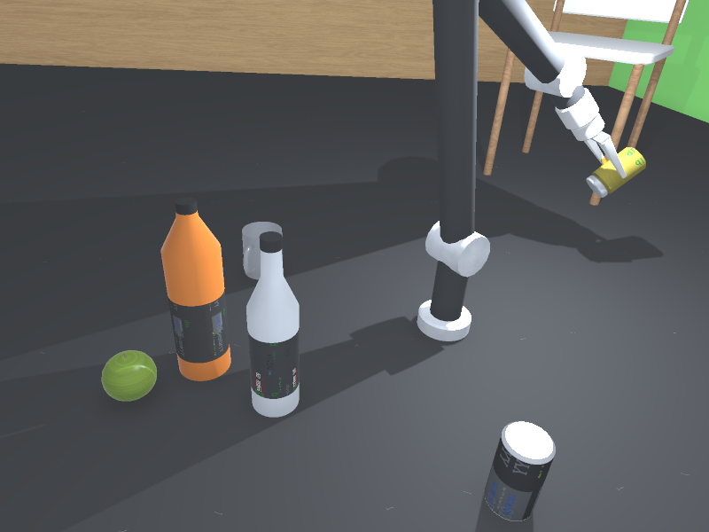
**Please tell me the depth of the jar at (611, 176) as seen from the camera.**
1118 mm

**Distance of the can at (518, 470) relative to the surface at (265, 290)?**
397 mm

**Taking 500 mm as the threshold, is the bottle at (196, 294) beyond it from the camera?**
Yes

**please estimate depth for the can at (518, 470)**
612 mm

